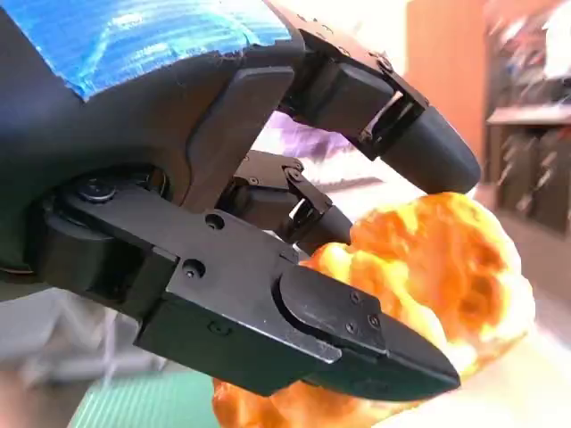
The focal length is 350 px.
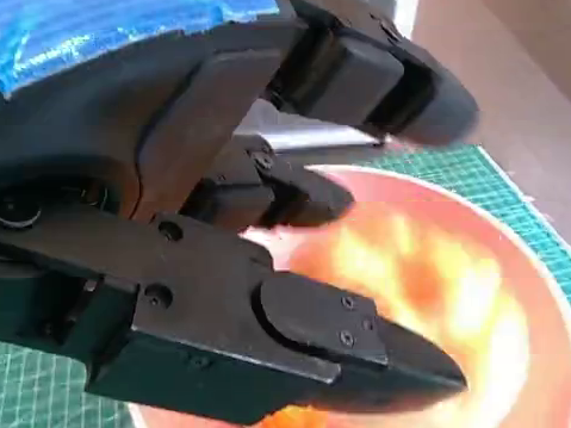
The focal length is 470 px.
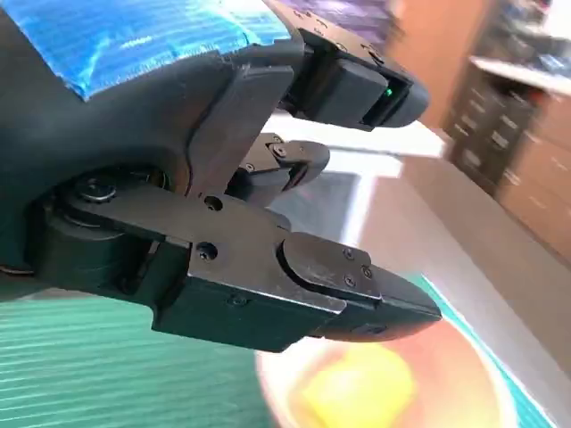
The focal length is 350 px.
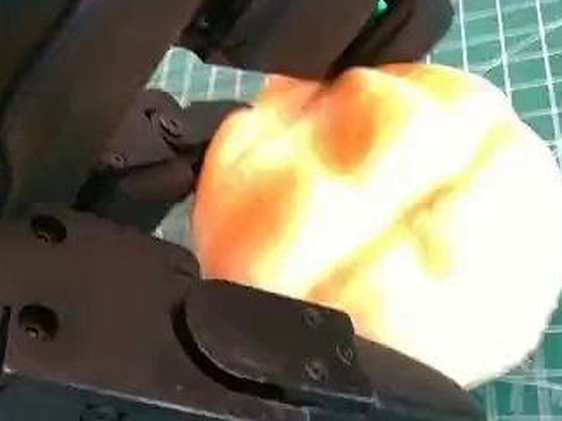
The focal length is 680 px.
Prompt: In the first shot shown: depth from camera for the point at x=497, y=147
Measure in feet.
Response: Roughly 9.4 feet.

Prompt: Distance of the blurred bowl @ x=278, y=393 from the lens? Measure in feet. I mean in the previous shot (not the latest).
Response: Roughly 0.9 feet.

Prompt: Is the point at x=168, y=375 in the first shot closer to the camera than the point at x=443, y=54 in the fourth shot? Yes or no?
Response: No.

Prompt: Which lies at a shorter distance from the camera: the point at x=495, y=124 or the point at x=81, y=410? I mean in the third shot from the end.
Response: The point at x=81, y=410.

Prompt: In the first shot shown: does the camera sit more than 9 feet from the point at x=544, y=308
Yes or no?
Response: No.

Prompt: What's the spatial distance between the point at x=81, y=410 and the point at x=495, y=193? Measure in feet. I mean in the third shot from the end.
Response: Roughly 1.2 feet.

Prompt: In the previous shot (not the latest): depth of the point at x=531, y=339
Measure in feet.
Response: Roughly 4.6 feet.

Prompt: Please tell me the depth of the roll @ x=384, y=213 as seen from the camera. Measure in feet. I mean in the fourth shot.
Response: Roughly 0.4 feet.

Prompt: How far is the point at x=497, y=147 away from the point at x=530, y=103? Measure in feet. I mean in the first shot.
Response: Roughly 1.3 feet.

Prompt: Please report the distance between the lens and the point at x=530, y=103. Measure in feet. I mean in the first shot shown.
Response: Roughly 8.8 feet.

